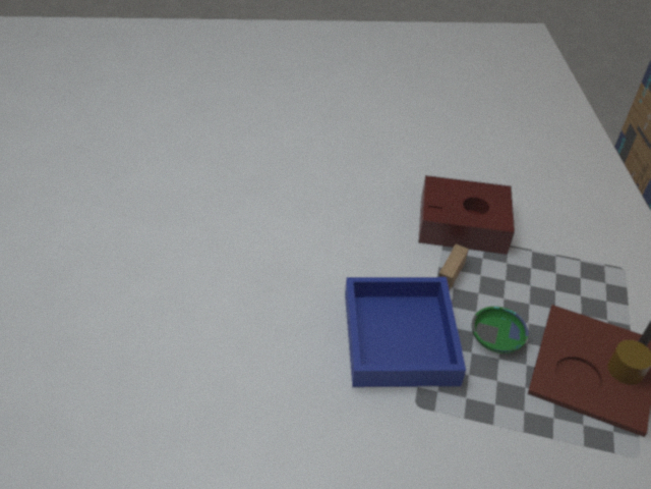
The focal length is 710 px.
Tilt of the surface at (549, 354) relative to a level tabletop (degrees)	0
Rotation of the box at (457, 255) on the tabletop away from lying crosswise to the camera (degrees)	62
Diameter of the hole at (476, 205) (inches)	1.3
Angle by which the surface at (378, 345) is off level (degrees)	0
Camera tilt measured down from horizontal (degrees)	45
